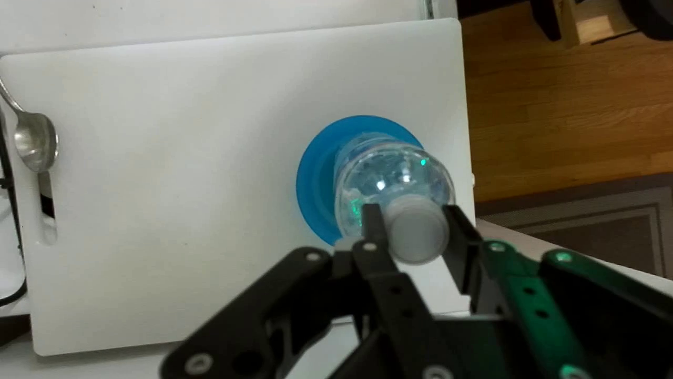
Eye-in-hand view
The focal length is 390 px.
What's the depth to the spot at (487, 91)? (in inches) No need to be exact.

53 in

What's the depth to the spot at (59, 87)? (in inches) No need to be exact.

14 in

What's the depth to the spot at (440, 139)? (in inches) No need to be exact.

15 in

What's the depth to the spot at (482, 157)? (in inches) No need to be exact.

54 in

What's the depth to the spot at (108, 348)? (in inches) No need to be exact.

15 in

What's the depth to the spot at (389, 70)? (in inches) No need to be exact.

15 in

